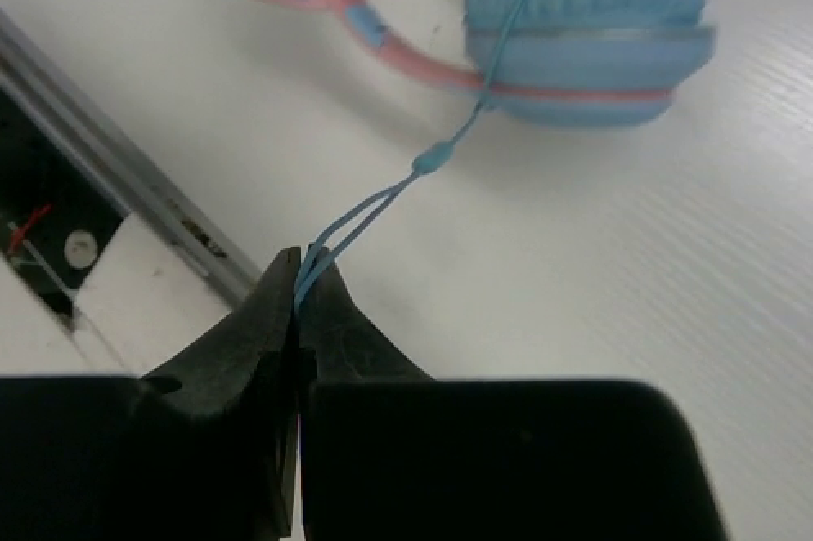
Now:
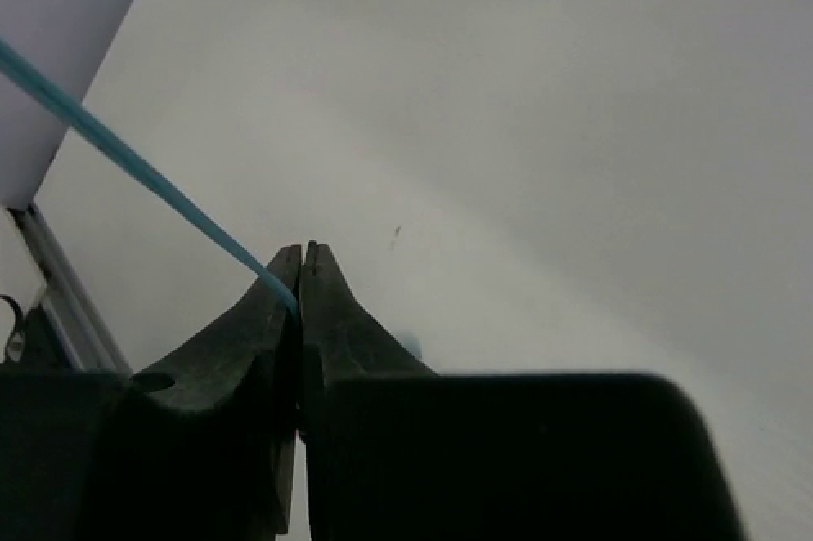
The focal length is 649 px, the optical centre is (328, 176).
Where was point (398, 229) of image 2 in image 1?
[441, 31]
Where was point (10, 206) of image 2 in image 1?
out of view
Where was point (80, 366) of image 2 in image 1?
[67, 144]
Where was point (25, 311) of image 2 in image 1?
out of view
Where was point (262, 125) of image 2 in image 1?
out of view
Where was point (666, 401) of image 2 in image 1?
on the gripper
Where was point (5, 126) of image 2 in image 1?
out of view
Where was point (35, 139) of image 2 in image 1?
out of view
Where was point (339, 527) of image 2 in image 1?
on the gripper
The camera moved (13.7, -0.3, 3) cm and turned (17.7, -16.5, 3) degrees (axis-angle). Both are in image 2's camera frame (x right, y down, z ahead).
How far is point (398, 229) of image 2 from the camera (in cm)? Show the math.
Match in image 1: (441, 31)
Lens distortion: small
Corrected for the turn = (441, 31) rotated by (-17.7, 16.5, -3) degrees = (643, 220)
Parallax in x = 643 - 398 = 245 px
Pixels from centre = 643 - 328 = 315 px
Depth = (focal length * move right - pixels from centre * move ahead) / parallax = (649 * 13.7 - 315 * 3) / 245 = (8891.3 - 945) / 245 = 7946.3 / 245 = 32.4 cm
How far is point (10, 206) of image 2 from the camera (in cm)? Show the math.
Match in image 1: out of view, so can't triangulate
Estimated depth ≈ 71.0 cm
